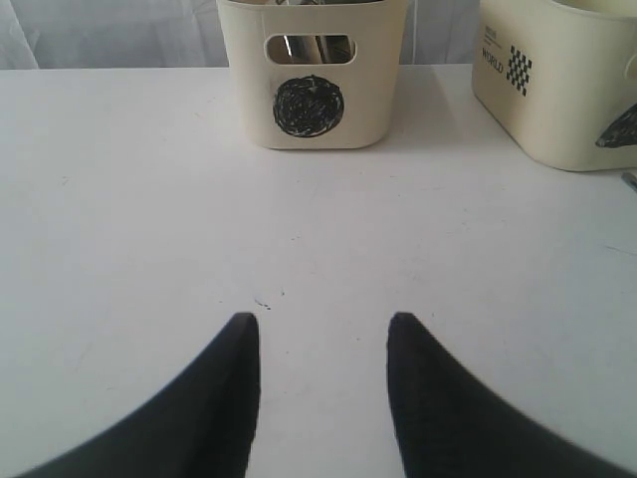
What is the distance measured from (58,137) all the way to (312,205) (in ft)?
1.010

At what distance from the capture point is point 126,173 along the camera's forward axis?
0.474 m

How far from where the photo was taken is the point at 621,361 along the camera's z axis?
0.959 ft

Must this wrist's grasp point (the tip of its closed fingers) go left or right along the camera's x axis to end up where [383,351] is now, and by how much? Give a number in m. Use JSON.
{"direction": "right", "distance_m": 0.039}

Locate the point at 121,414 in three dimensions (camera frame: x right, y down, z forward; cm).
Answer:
(-10.6, 10.8, 26.9)

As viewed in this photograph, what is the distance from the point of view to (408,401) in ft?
0.320

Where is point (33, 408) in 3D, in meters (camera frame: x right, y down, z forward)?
(-0.156, 0.106, 0.272)

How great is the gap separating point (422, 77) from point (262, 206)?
0.345 m

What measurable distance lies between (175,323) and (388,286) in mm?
146

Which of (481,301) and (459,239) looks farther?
(459,239)

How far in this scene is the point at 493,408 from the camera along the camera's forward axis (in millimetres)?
77

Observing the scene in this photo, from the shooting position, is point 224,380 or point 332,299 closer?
point 224,380

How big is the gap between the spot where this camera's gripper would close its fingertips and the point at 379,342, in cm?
19.5

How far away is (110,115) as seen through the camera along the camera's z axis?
1.904 ft

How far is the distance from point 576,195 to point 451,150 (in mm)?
122

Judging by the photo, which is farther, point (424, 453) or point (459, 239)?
point (459, 239)

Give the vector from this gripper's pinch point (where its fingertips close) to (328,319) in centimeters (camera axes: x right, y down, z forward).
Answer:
(0.6, 3.5, 20.1)

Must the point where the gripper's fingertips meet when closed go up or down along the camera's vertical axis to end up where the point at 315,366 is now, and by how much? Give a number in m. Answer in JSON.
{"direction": "down", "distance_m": 0.057}

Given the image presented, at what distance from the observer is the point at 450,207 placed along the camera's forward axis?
1.375 ft

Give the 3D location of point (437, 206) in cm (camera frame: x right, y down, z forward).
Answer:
(10.3, -0.9, 42.1)

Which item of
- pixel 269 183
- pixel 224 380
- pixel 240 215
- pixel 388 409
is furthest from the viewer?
pixel 269 183

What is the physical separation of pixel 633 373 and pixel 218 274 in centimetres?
26.9

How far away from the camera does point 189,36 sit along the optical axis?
734 mm

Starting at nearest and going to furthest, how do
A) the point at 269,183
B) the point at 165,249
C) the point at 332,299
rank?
the point at 332,299 → the point at 165,249 → the point at 269,183

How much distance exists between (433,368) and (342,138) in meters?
0.408

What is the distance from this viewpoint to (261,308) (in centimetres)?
33.0

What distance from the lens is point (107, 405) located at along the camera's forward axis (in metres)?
0.273
